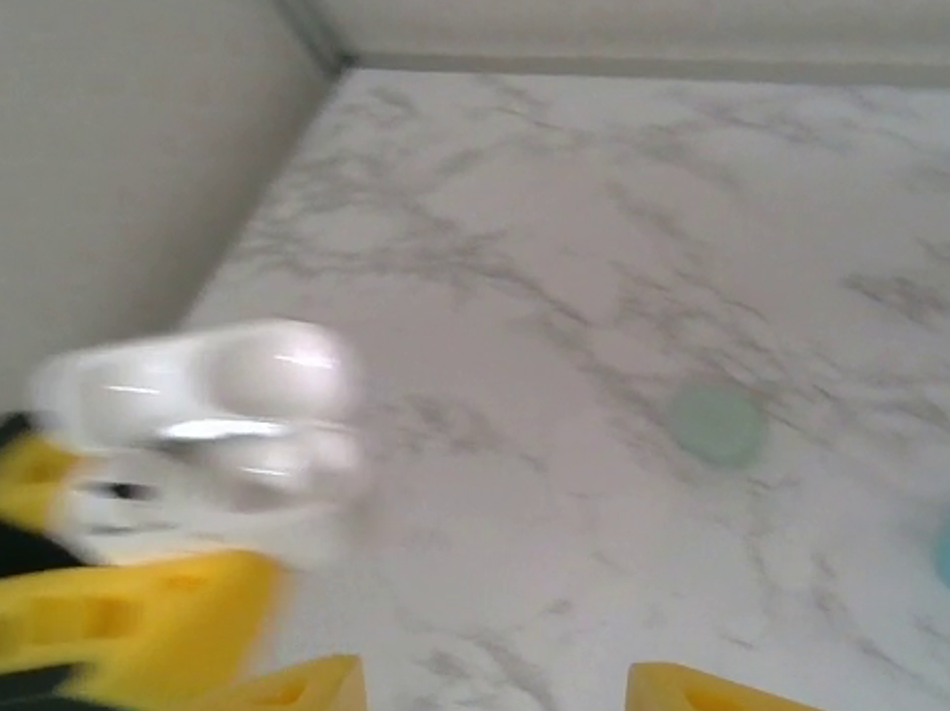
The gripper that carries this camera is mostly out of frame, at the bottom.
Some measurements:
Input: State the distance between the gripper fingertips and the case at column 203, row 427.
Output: About 88 millimetres
